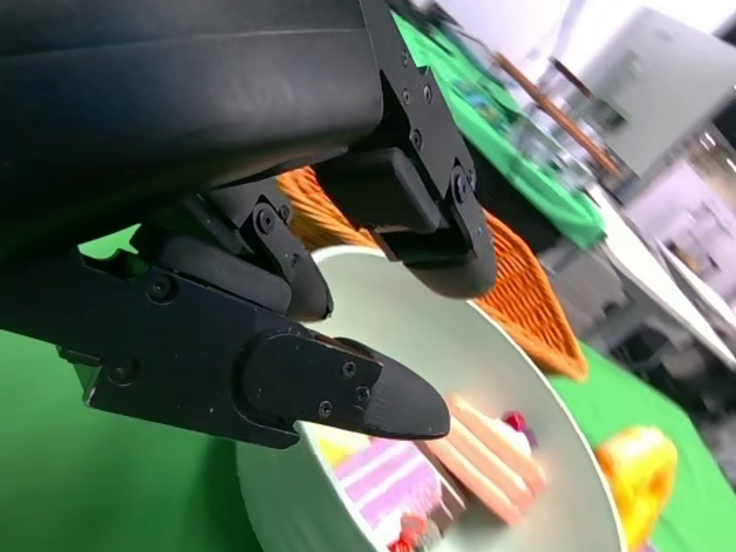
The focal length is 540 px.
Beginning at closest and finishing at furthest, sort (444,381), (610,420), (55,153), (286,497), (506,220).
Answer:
(55,153)
(286,497)
(444,381)
(610,420)
(506,220)

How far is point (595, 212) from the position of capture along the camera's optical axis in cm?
111.2

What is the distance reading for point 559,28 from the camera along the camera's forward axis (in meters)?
1.916

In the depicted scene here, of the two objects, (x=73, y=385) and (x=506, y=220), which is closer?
(x=73, y=385)

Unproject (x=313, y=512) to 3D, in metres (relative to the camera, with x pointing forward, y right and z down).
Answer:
(0.181, -0.018, 0.080)

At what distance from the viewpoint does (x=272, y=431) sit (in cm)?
10.4

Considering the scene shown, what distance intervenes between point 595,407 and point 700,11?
6.928 feet

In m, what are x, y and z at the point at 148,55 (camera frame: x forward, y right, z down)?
(0.062, -0.025, -0.025)

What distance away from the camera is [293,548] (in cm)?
19.6

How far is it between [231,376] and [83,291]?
0.097 ft

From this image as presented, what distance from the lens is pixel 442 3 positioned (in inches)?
71.66

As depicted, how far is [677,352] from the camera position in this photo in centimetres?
183.1

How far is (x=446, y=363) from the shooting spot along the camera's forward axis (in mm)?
349

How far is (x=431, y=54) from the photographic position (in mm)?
1024

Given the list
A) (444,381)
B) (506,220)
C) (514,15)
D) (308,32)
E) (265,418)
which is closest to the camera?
(308,32)

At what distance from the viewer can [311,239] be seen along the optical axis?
332 millimetres

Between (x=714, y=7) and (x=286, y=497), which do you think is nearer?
(x=286, y=497)

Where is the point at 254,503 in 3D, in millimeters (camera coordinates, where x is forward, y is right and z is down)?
(214, -45, 90)

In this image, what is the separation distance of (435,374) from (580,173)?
843 mm

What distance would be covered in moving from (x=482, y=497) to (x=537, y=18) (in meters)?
1.978

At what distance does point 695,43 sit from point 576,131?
50.6 centimetres

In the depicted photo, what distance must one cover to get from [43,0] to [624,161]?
5.107ft

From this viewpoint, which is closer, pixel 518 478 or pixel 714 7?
pixel 518 478
